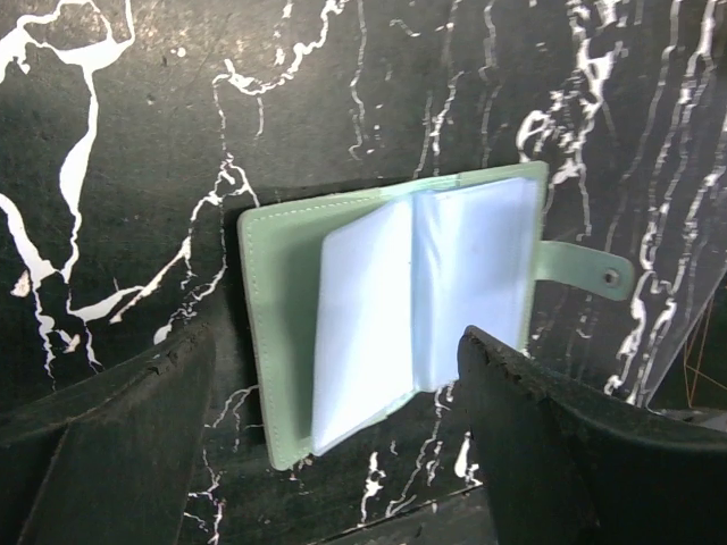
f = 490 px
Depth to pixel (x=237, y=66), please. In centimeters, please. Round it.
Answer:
15 cm
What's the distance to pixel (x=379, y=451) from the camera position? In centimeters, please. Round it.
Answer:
24 cm
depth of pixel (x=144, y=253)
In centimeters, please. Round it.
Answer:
15 cm
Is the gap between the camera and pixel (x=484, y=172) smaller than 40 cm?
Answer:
yes
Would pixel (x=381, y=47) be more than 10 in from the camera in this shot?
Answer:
no
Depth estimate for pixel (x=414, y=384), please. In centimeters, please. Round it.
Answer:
23 cm
